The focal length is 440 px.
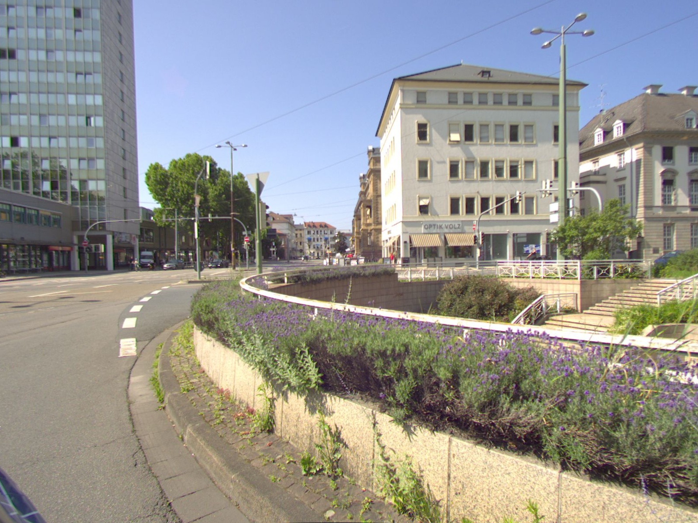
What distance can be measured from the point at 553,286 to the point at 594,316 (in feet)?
7.65

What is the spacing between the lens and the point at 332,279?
17093mm

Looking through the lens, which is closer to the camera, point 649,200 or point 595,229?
point 595,229

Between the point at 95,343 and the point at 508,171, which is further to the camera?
the point at 508,171

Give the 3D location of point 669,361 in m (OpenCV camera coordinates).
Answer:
(11.60, 3.50, 16.01)

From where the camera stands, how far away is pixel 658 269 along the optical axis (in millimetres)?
25026

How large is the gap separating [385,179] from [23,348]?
171 ft

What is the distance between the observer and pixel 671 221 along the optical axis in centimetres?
4800

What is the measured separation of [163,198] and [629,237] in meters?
75.2

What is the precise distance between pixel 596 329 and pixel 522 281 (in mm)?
5613

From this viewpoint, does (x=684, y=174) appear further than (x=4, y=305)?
Yes

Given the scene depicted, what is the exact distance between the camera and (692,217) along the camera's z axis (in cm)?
4826

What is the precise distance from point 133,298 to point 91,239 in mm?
55016

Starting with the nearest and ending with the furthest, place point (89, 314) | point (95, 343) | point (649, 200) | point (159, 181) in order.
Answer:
point (95, 343)
point (89, 314)
point (649, 200)
point (159, 181)

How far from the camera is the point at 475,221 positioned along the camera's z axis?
45.0 m

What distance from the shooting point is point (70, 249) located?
185 ft

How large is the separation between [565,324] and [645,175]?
3854 centimetres

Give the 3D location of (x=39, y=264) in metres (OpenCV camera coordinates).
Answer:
(-36.88, 0.31, 51.17)

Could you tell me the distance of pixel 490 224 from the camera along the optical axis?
45239 mm

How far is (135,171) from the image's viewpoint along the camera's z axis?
2679 inches

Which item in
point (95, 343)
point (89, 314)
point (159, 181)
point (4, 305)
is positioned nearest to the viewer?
point (95, 343)

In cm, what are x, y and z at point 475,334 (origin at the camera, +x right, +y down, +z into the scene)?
(589, 330, 2046)

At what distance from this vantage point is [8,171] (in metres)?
55.6
